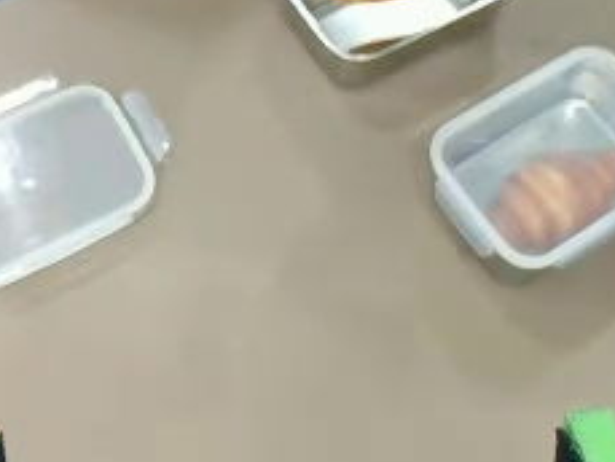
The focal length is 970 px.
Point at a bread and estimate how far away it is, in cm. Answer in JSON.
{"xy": [562, 189], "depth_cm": 71.5}
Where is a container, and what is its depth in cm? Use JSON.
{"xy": [581, 114], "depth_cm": 78.8}
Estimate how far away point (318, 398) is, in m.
0.683
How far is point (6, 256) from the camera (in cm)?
72.6
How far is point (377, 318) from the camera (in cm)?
71.2
